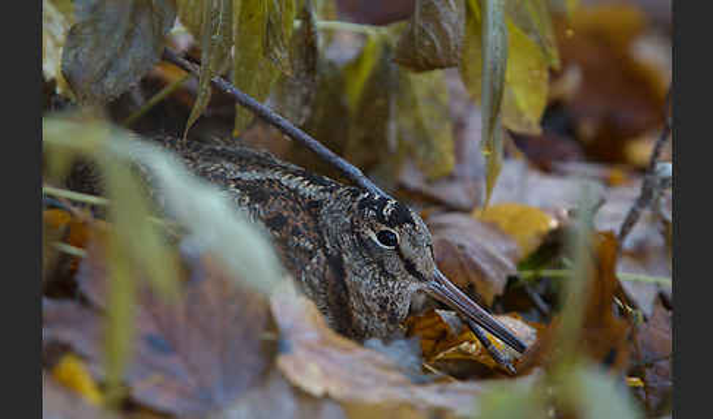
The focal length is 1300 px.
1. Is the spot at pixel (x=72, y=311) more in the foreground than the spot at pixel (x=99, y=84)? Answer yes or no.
Yes.
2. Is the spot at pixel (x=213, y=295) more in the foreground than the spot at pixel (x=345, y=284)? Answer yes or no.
Yes.
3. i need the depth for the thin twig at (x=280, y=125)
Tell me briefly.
76.1cm or so.
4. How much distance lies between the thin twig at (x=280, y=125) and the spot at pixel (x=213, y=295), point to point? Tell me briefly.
Around 18.4cm.
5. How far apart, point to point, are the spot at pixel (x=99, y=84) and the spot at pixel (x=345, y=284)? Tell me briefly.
Close to 17.8cm.
